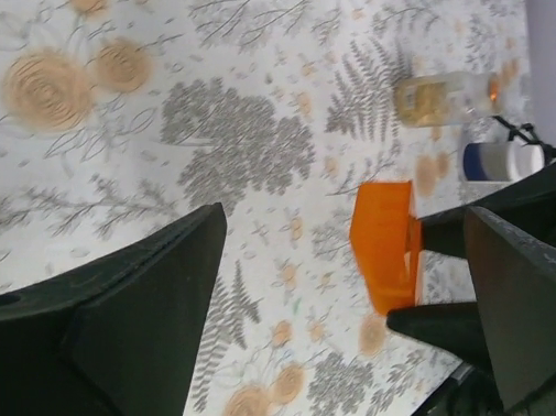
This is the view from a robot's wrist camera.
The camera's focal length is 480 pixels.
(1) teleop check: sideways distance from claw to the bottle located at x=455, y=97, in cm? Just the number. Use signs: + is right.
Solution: 9.9
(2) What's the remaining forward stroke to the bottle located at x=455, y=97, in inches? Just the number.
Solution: 9.4
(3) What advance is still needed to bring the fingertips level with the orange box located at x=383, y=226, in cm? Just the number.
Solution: 1.6
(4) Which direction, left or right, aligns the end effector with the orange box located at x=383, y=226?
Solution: right
